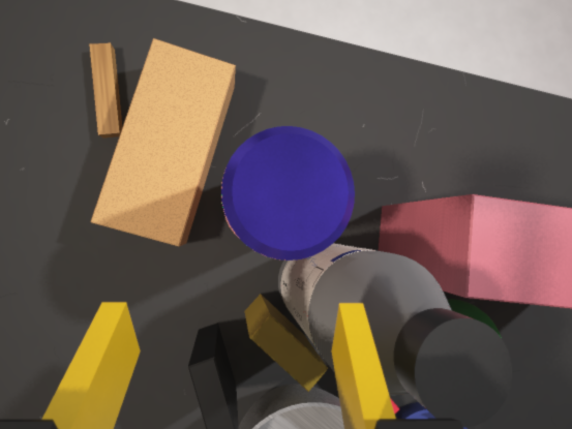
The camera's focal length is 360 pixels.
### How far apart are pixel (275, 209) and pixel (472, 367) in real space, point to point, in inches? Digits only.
3

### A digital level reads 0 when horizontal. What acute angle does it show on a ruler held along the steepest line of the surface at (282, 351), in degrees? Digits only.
0

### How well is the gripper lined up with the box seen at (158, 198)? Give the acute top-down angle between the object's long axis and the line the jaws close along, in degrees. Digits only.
75

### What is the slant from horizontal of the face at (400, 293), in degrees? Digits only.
64

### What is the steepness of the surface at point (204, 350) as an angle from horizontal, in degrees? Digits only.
90

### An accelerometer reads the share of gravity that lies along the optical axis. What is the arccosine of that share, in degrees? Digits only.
9

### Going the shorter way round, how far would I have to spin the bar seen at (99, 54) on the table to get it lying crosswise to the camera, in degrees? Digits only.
83

